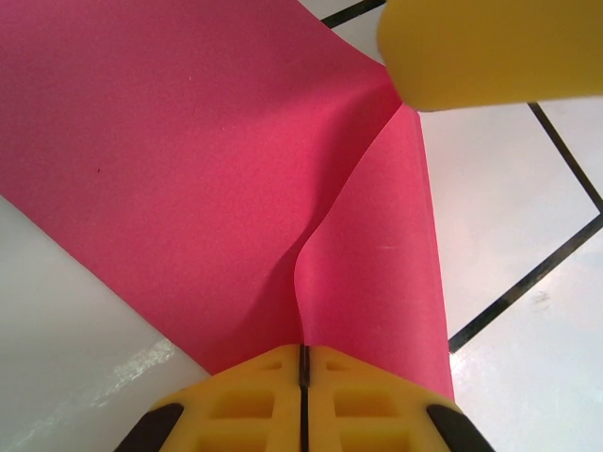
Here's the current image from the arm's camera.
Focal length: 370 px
- My fingers vs the pink sheet at (183, 137): how far apart, left to right?
A) 0.033 meters left
B) 0.033 meters right
- A
- In this picture, how far from the camera is the pink sheet at (183, 137)?
A) 0.436 meters
B) 0.267 meters
C) 0.163 meters
D) 0.100 meters
- D
